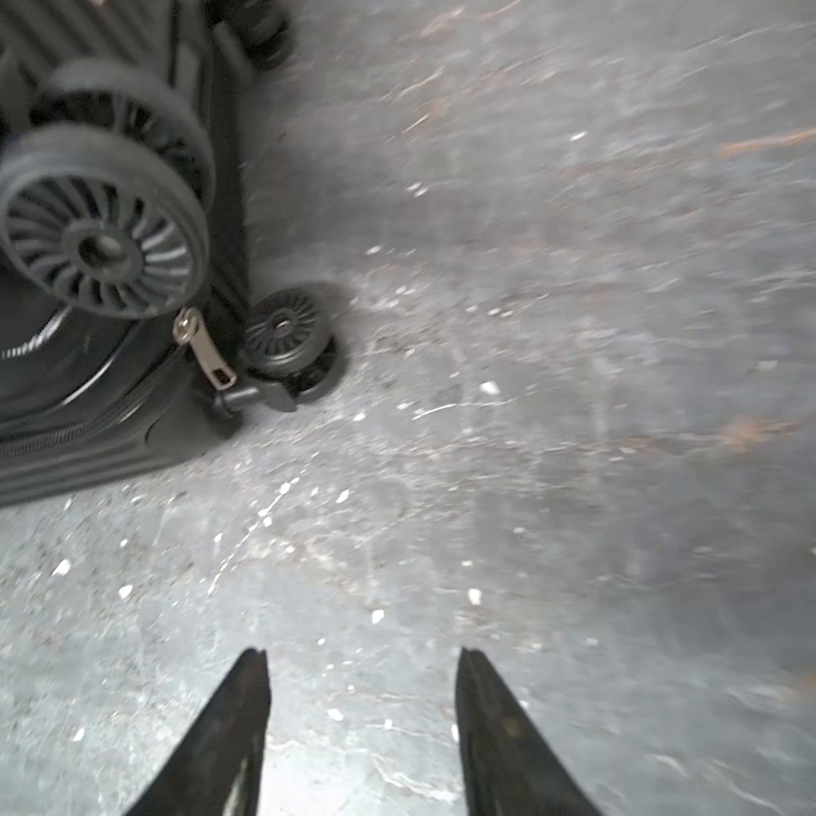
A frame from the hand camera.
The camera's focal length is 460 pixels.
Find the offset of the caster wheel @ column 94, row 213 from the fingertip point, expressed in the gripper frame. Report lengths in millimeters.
left: 82 millimetres, up: 76 millimetres and forward: 78 millimetres

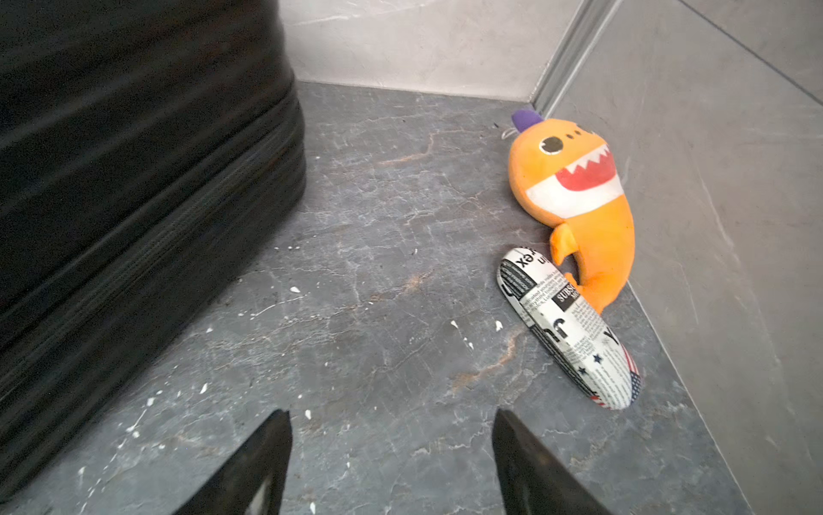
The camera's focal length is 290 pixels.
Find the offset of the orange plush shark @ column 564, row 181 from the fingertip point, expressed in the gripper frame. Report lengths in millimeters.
right: 175 millimetres, up: 18 millimetres and forward: 252 millimetres

